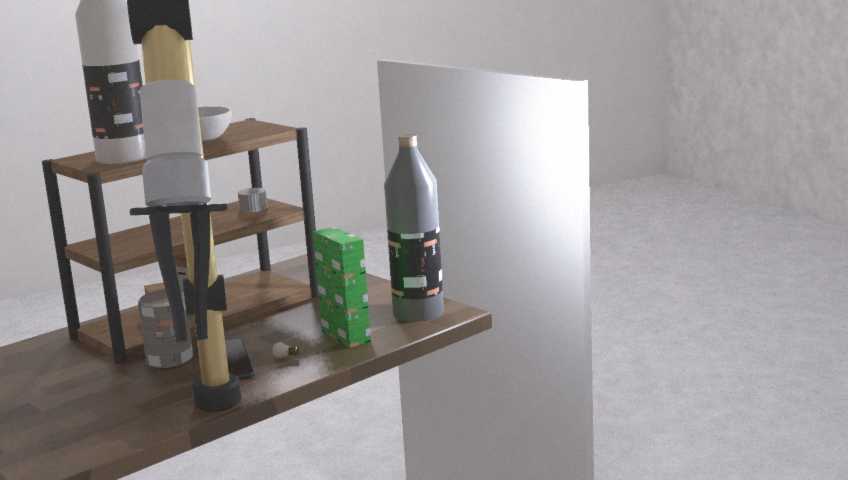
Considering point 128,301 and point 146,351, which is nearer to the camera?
point 146,351

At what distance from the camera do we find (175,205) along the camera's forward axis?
108.2 cm

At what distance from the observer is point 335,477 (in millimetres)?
3056

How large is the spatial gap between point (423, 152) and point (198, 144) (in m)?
1.287

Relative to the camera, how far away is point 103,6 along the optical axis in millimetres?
1758

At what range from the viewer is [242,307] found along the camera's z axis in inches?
79.14

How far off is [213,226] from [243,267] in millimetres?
2892

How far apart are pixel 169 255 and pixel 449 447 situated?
155.3 centimetres

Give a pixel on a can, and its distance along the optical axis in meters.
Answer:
(162, 332), 1.787 meters

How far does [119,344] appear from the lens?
183.2 cm

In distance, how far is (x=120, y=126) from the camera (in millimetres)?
1806

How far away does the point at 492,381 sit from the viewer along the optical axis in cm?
236.6

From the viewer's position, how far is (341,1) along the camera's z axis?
16.240 feet

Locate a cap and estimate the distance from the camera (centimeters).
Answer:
[252, 199], 204.9 centimeters

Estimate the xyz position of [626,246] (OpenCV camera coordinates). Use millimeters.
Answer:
(846, 27, 4812)

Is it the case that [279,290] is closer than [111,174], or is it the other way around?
[111,174]

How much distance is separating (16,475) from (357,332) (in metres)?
0.573

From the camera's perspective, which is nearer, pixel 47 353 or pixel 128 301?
pixel 47 353

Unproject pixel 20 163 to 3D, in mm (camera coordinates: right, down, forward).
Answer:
(-1585, -301, 4523)
